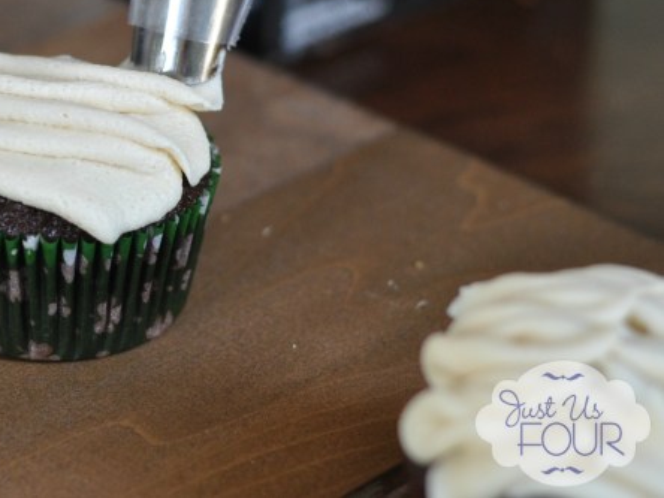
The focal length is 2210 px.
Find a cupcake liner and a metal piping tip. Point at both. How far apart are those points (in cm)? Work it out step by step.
Cupcake liner: pixel (56, 280), depth ≈ 46.0 cm
Metal piping tip: pixel (175, 56), depth ≈ 47.9 cm
Gap across the image ≈ 5.3 cm
Depth gap = 47.9 − 46.0 = 1.9 cm
Straight-line distance = √(gap across the image² + depth gap²) = √(5.3² + 1.9²) = 5.6 cm
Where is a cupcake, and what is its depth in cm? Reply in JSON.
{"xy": [54, 201], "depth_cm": 44.5}
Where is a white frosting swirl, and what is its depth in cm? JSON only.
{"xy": [63, 136], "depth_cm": 45.7}
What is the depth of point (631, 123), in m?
0.587
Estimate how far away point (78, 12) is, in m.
0.619
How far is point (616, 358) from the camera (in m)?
0.407
